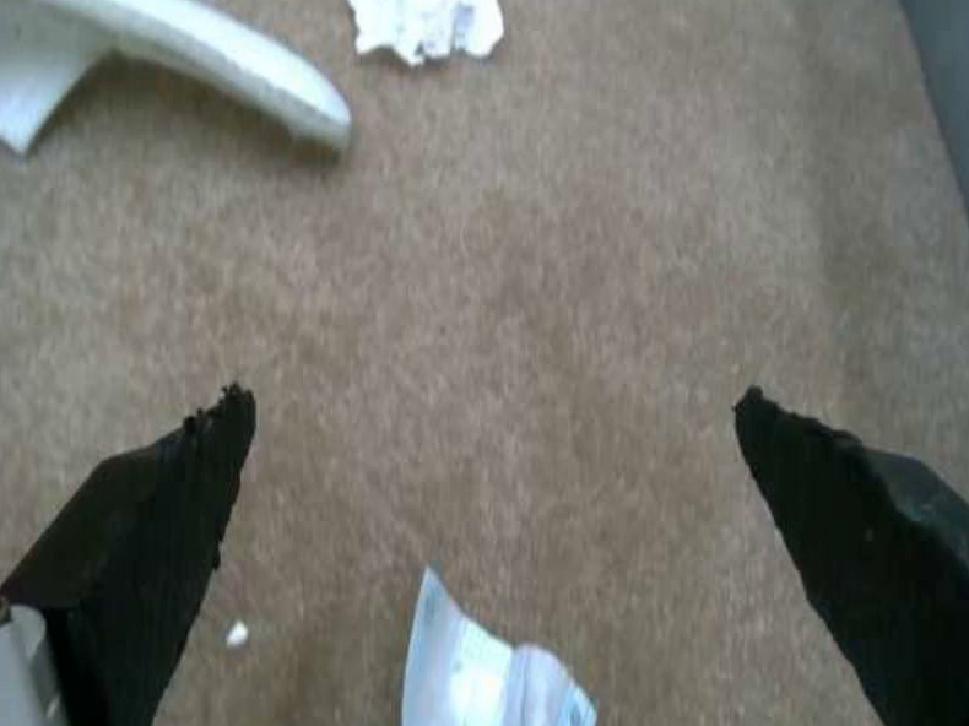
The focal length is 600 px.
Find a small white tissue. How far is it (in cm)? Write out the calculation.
Position in the image: (448, 12)
Edges: (355, 19), (502, 19)
Span in pixels = 502 - 355 = 147 px
Physical span ≈ 10.2 cm
Distance from the camera = focal length × physical span / span in pixels = 600 × 10.2 / 147 = 41.6 cm
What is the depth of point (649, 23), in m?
0.493
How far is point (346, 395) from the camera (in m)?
0.252
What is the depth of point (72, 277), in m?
0.248
